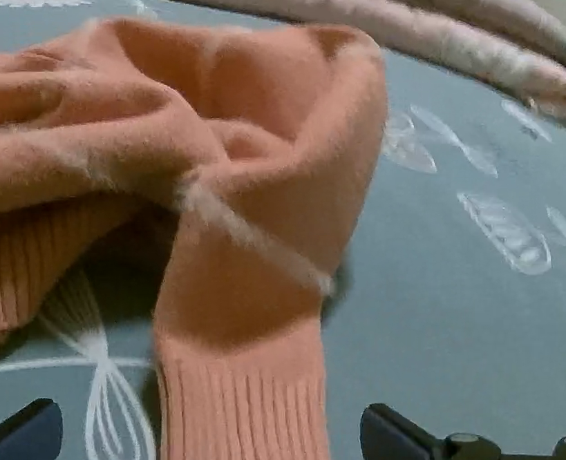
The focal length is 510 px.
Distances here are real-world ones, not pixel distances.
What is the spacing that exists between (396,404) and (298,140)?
0.128 m

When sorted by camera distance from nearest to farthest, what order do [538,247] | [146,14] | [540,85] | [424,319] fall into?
1. [424,319]
2. [538,247]
3. [146,14]
4. [540,85]

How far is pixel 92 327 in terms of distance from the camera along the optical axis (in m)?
0.214

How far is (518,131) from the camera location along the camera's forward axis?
691mm

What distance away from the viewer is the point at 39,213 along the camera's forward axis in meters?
0.196

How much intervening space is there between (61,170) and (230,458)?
0.125 m

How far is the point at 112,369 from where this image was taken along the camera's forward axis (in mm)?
200

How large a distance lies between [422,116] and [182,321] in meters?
0.465

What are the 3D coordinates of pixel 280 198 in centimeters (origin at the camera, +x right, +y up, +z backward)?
(-0.1, 1.3, -20.9)

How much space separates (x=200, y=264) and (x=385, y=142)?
32.3 centimetres

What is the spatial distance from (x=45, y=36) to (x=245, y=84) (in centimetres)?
30.2

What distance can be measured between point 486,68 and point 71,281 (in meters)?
0.851

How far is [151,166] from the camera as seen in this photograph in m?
0.203

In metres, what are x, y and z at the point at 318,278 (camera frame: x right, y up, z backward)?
(0.017, -0.023, -0.243)

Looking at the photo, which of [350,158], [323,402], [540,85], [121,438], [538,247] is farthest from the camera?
[540,85]

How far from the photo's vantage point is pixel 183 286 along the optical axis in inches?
7.57

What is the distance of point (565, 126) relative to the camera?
894 mm

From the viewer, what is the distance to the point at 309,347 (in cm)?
22.6

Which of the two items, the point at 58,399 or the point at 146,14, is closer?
the point at 58,399

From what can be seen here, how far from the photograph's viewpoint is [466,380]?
10.02 inches

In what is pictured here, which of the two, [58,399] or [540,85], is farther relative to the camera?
[540,85]

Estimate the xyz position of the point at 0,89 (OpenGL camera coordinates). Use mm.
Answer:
(-128, 69, -206)

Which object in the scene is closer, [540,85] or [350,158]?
[350,158]
